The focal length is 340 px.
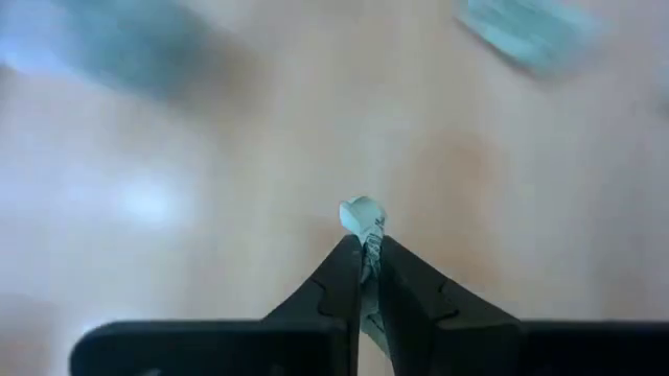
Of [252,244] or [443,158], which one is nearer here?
[443,158]

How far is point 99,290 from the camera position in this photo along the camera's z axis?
214mm

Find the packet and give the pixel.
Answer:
(363, 215)

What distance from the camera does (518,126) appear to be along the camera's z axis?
151 millimetres

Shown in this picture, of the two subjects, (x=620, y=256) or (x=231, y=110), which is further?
(x=231, y=110)

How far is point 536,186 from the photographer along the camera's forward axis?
5.65 inches

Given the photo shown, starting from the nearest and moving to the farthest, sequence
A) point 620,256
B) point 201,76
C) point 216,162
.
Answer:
point 620,256
point 216,162
point 201,76

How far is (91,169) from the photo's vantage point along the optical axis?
0.243 meters

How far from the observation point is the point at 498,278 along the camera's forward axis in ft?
0.463

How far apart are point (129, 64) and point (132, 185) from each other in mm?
79

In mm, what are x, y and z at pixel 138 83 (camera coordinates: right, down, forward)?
(-122, -66, 205)

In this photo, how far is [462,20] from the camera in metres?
0.171

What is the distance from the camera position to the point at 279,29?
0.212 m

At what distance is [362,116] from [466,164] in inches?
2.31

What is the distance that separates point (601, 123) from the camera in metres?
0.141

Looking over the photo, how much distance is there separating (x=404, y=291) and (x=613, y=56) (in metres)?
0.150

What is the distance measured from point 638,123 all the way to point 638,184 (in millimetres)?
25

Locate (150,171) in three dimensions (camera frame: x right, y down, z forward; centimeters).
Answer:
(-12.4, -1.3, 22.3)
